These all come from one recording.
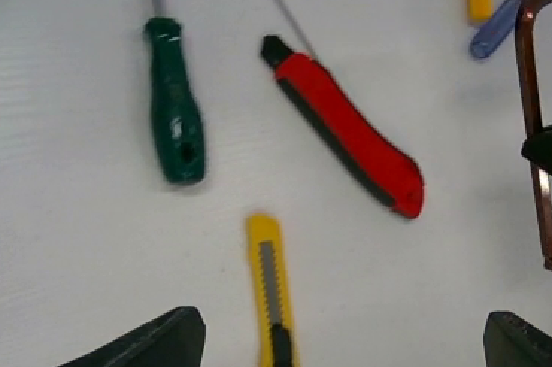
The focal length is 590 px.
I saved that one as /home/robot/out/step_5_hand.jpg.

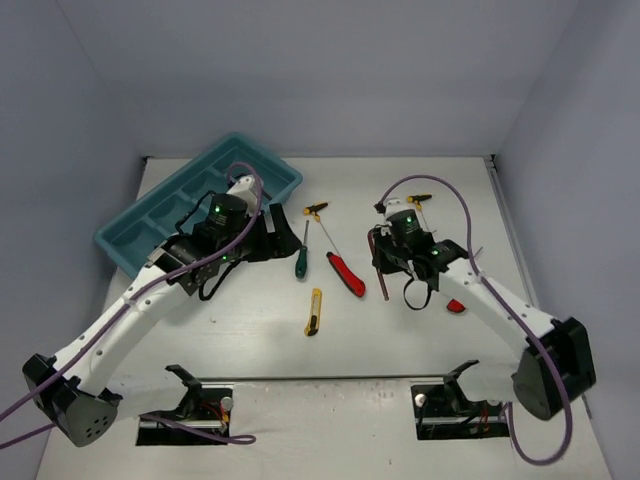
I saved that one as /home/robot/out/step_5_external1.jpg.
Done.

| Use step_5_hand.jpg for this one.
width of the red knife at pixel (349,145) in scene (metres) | 0.031 |
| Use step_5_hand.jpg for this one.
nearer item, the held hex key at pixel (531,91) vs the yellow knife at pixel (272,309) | held hex key |
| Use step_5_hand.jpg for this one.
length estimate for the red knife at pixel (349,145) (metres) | 0.158 |
